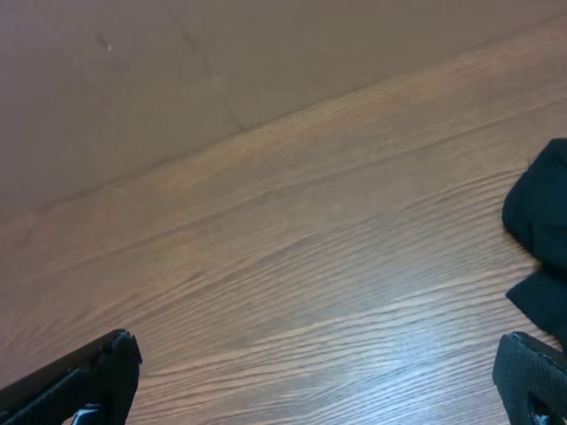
How far off is the point at <428, 162> from the point at <350, 85>? In millimetres, please.
I'd say 211 millimetres.
Which is the more distant of the point at <38, 312> and the point at <428, 162>?
My answer is the point at <38, 312>.
Need depth of the point at <455, 93> from the camera. In millimetres, please.
Around 569 millimetres.
how far away is the point at <300, 253> from the point at <86, 386>
In millimetres, please.
My estimate is 441 millimetres.
How far does the point at <300, 253> lie from the point of view of this shot? In millimetres, please.
Roughly 514 millimetres from the viewpoint.
From where the camera sits, does the point at <86, 386> lie nearer than the point at <457, 142>? Reply YES or NO.
YES
how far is the point at <38, 312> from the point at <455, 93> in real life
In millimetres, please.
Close to 729 millimetres.
How far is the point at <350, 85> from where the picture was taken? In millimetres, please.
Estimated at 643 millimetres.
